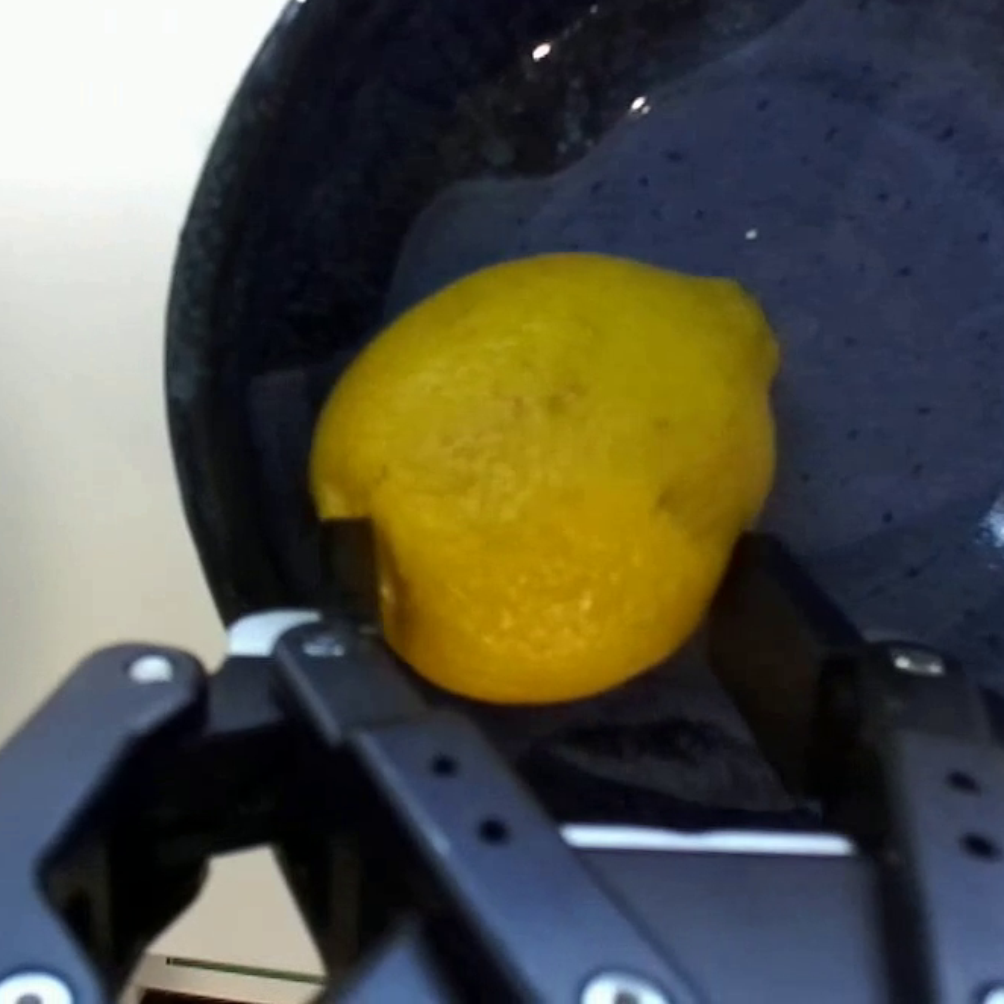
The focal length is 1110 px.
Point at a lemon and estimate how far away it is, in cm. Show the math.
Position in the image: (545, 440)
Opposite edges: (311, 471), (768, 485)
Apparent span = √((768 - 311)² + (485 - 471)²) = 457 px
Physical span ≈ 6.7 cm
Depth = focal length · physical span / apparent span = 1110 · 6.7 / 457 = 16.3 cm
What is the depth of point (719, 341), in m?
0.159
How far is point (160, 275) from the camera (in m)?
0.216
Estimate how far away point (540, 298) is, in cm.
15.6
